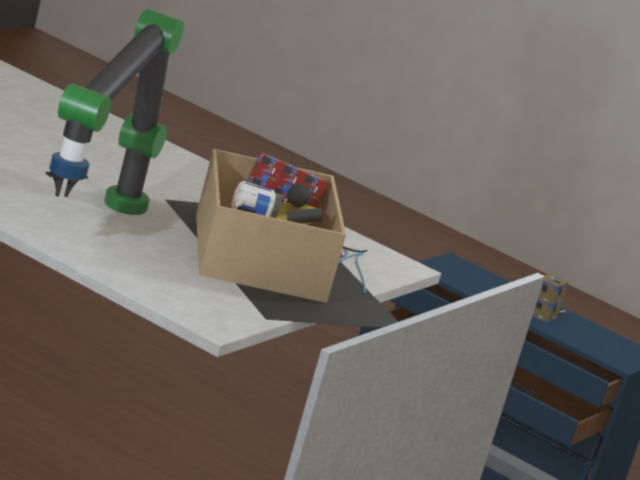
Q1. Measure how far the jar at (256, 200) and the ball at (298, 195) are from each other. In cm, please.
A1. about 16 centimetres

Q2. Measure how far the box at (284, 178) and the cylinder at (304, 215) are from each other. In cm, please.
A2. about 20 centimetres

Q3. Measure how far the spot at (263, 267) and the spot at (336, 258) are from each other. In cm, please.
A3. about 17 centimetres

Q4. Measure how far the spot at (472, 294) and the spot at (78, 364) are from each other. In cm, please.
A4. about 121 centimetres

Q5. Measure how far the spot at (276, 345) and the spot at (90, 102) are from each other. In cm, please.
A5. about 259 centimetres

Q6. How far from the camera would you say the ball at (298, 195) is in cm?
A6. about 521 centimetres

